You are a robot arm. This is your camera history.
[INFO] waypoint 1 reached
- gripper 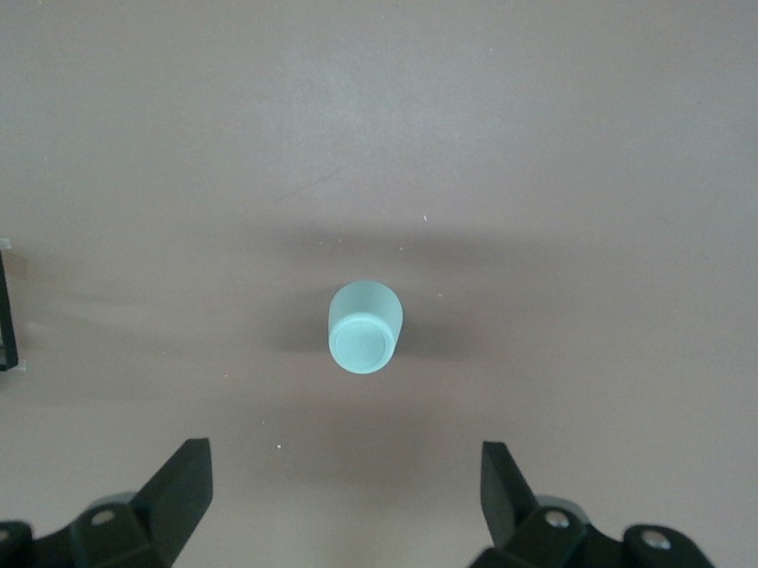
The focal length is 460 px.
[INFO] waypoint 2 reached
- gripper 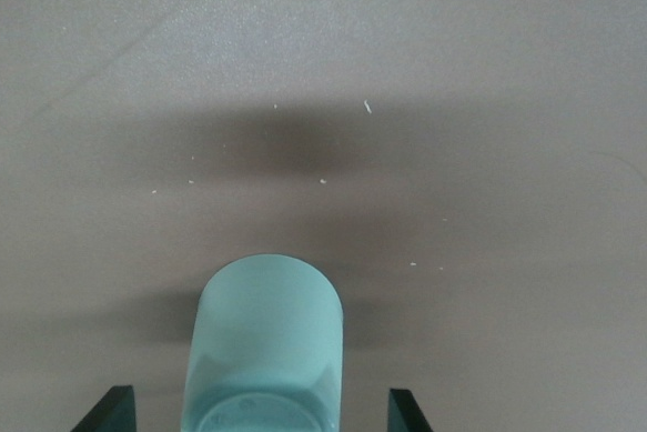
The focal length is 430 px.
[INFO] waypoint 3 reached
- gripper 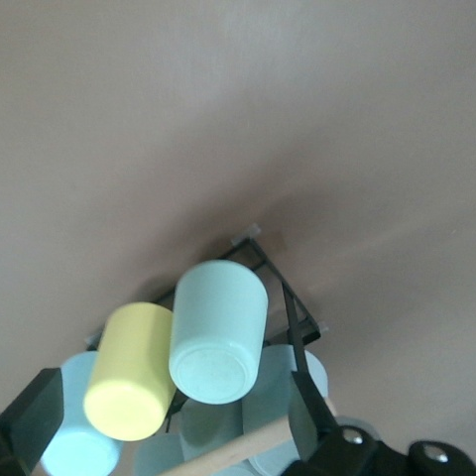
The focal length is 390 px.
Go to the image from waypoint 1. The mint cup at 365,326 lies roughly 22.8 cm from the fingertips.
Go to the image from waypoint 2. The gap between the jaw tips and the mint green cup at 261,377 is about 2.5 cm.
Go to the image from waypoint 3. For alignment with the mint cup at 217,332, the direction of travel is right.
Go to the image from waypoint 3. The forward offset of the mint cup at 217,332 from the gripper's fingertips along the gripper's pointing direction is 7.4 cm.
